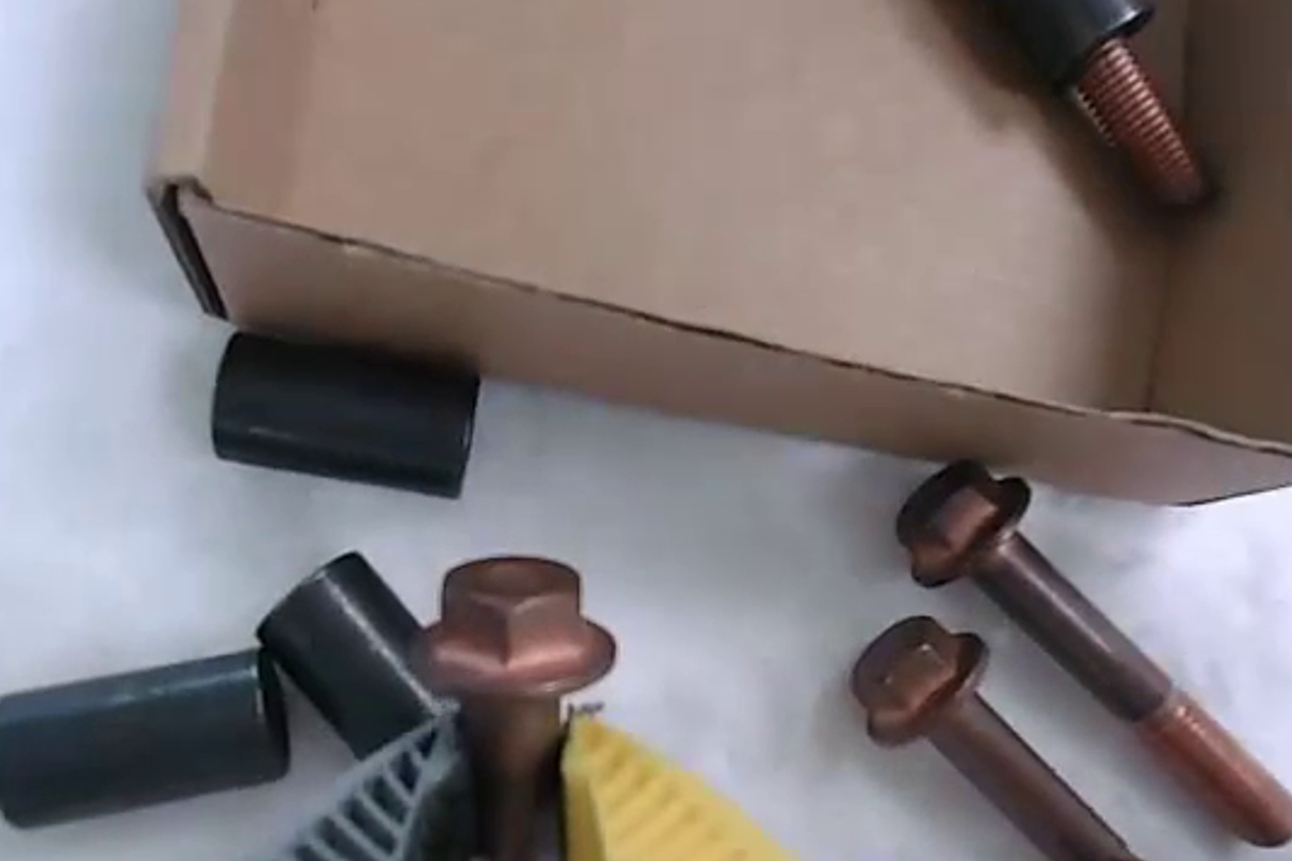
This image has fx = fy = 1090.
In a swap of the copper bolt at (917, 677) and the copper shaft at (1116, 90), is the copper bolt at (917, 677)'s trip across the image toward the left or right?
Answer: right
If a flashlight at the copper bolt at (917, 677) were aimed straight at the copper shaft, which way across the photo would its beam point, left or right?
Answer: right
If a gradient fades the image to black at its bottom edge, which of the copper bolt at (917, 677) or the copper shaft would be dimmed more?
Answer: the copper bolt
